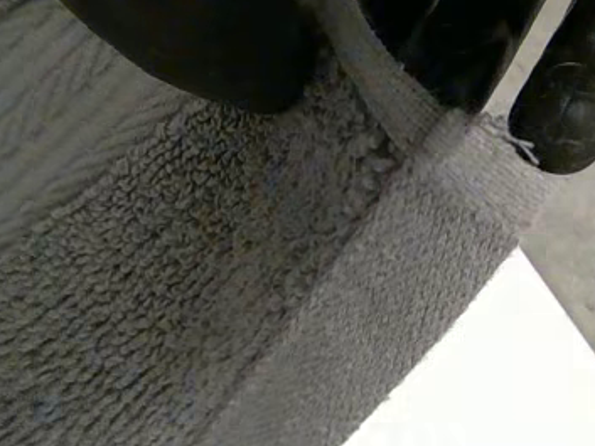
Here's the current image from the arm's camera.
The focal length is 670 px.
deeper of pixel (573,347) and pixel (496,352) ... pixel (573,347)
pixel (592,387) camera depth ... 0.492m
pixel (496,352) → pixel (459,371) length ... 0.058m
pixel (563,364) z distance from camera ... 0.474m
